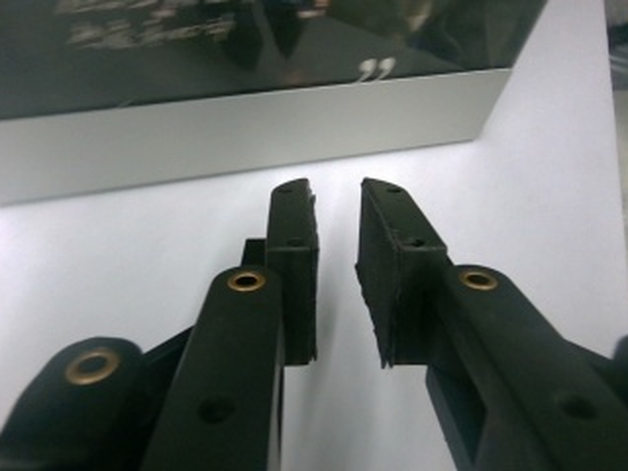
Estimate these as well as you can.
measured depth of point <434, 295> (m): 0.081
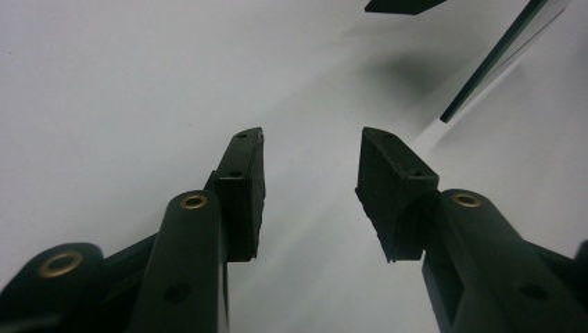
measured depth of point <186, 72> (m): 0.198
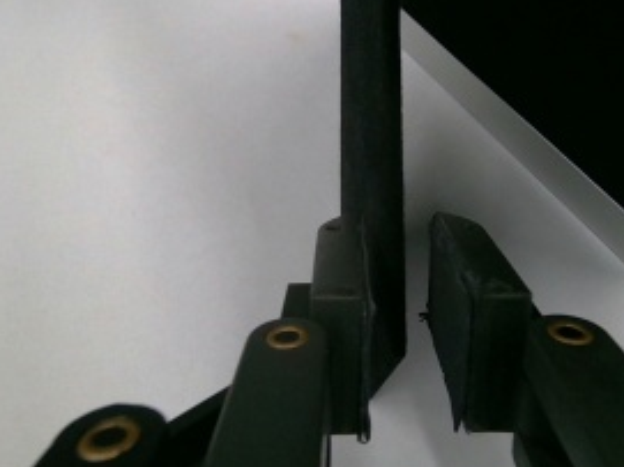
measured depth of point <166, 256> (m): 0.169
